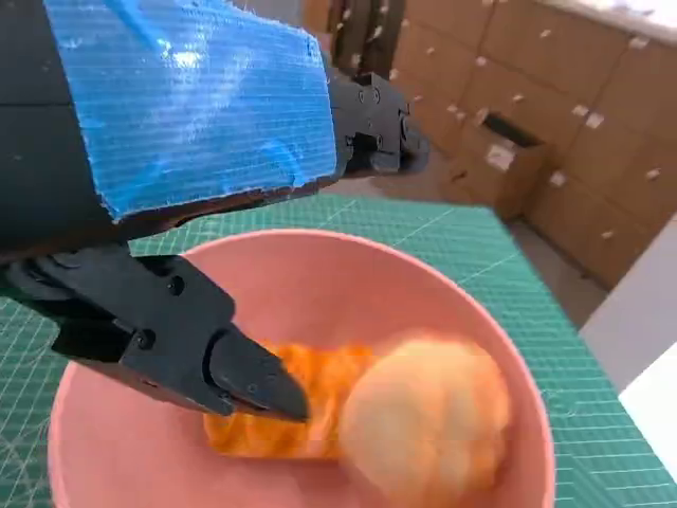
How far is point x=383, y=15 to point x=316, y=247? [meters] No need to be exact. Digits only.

2.58

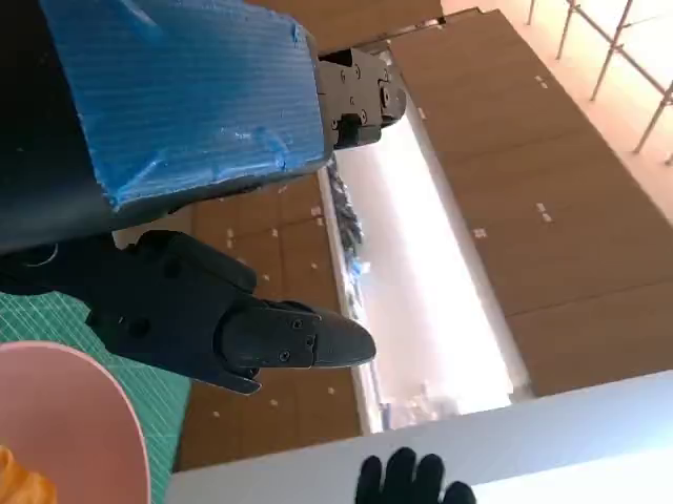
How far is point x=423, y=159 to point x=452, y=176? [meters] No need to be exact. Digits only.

0.40

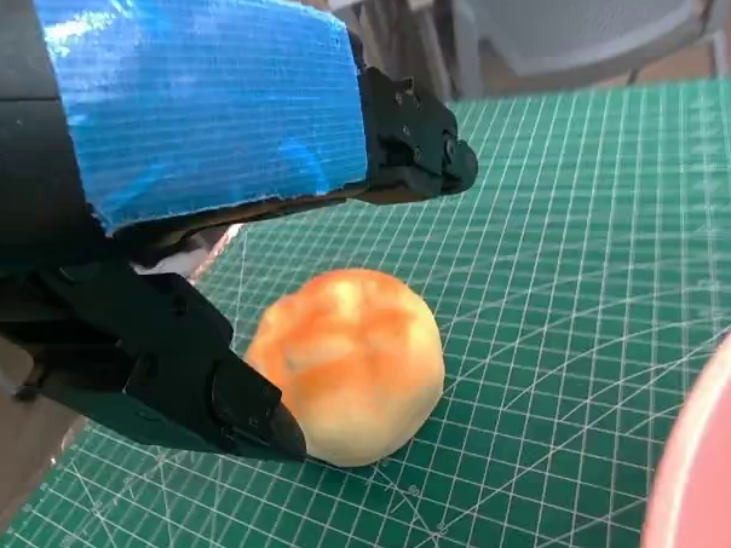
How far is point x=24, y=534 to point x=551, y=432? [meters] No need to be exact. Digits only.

0.22

